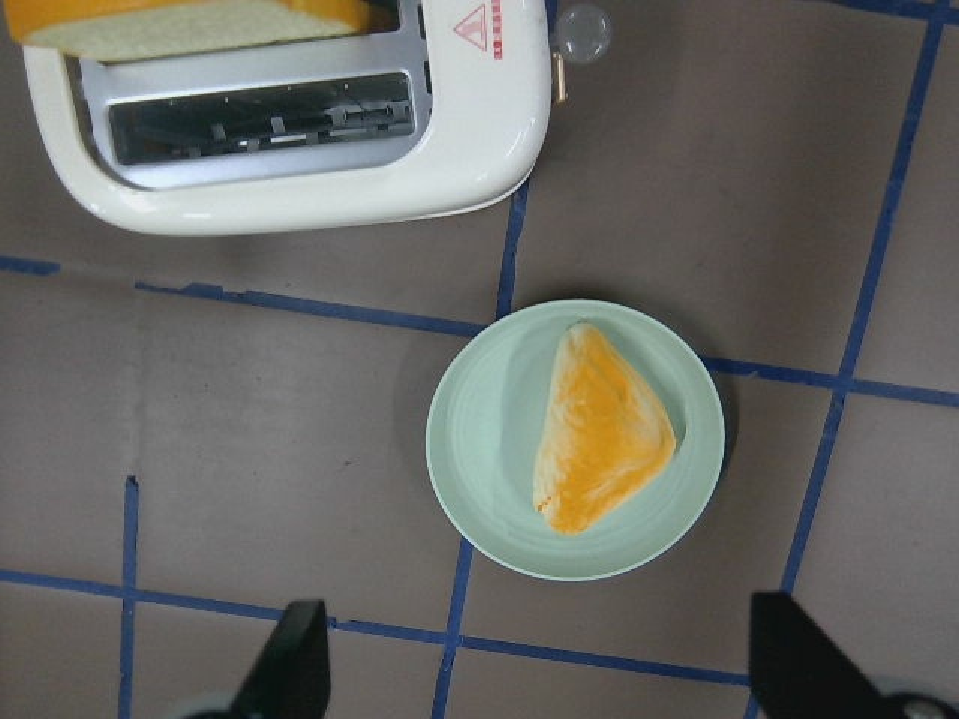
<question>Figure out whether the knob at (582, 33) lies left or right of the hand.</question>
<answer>right</answer>
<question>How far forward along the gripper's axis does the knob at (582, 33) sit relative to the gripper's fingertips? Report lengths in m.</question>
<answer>0.157 meters</answer>
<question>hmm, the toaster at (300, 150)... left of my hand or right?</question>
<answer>left</answer>
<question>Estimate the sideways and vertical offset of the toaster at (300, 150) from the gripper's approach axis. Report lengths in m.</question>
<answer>0.091 meters left and 0.135 meters up</answer>
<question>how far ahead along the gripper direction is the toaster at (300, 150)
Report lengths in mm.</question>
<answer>151 millimeters</answer>
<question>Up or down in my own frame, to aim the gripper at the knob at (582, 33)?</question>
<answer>up</answer>
